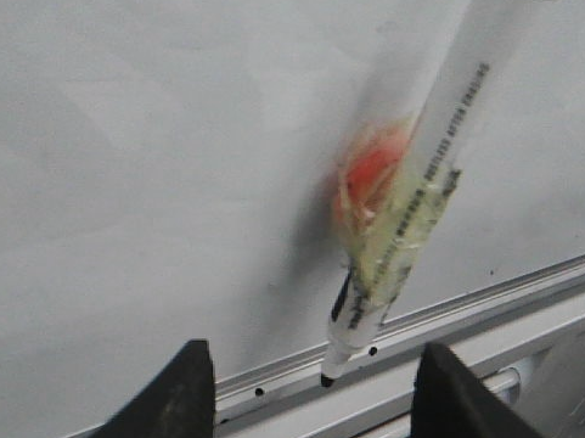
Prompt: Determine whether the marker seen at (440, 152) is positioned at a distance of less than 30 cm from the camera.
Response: Yes

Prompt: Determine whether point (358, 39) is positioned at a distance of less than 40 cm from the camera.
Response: Yes

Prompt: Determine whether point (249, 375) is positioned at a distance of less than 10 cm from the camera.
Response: No

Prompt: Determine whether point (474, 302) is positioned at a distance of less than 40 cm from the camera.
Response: Yes

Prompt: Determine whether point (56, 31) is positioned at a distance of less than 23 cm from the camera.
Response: Yes

